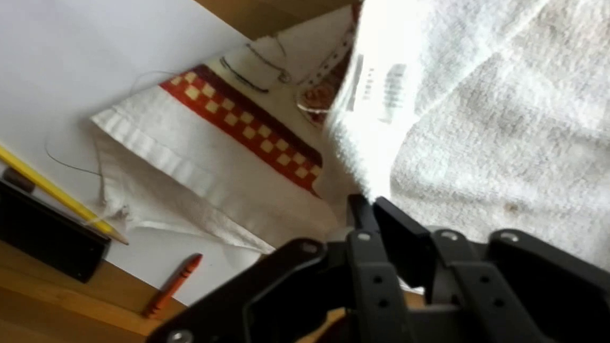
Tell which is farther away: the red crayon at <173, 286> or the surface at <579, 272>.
the red crayon at <173, 286>

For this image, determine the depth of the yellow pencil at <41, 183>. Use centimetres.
29.3 cm

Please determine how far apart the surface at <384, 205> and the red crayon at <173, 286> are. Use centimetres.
23.8 cm

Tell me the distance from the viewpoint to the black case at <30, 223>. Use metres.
0.298 m

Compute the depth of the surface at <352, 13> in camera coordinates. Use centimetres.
22.1 cm

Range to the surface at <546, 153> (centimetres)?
24.6 cm

